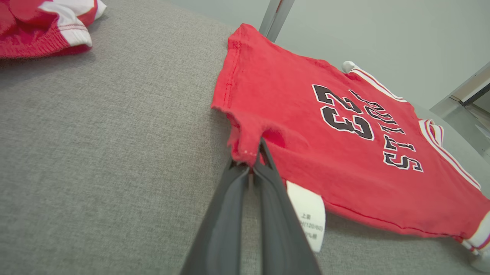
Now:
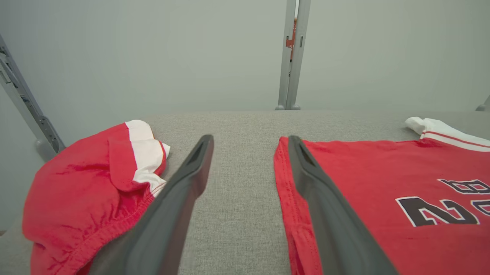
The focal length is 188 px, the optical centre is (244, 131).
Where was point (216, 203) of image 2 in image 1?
[146, 75]
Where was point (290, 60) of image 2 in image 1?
out of view
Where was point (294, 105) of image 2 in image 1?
hidden
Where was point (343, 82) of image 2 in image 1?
[325, 42]
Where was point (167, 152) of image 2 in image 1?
[99, 9]
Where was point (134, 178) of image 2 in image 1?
[42, 6]
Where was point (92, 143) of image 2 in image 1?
out of view
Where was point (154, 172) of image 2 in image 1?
[74, 18]
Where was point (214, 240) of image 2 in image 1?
[129, 105]
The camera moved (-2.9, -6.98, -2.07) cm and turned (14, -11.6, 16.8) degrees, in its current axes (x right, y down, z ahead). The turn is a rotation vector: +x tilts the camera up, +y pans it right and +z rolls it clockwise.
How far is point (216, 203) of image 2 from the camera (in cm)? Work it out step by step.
Match in image 1: (146, 75)
Lens distortion: small
Corrected for the turn = (146, 75) rotated by (-14, 11.6, -16.8) degrees = (188, 147)
Disparity in y = 147 − 203 = -56 px
Pixels from centre = 147 − 131 = 16 px
Depth = (focal length × move down − pixels from centre × move ahead) ÷ disparity = (188 × (-6.98) − 16 × (-2.07)) ÷ (-56) = (-1312.24 − (-33.12)) ÷ (-56) = -1279.12 ÷ (-56) = 22.8 cm
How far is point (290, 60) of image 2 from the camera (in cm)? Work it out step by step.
Match in image 1: out of view, so can't triangulate
Estimated depth ≈ 69.8 cm
